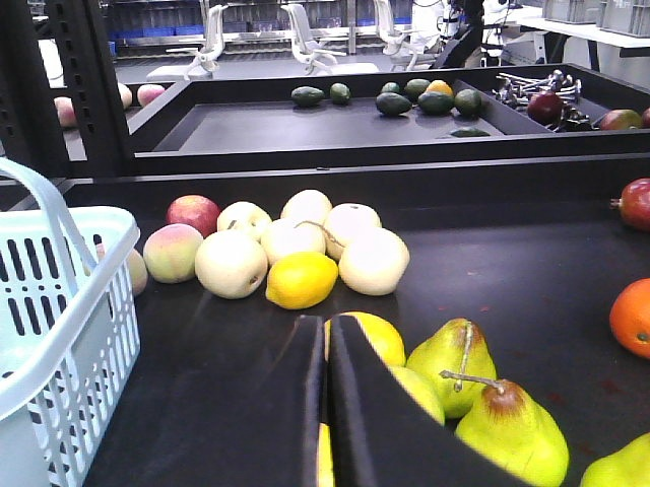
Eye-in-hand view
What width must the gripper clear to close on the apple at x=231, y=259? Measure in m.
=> 0.084
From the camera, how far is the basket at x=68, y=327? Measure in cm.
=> 33.0
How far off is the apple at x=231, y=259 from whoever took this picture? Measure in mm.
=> 586
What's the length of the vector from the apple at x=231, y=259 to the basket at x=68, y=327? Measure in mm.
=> 264
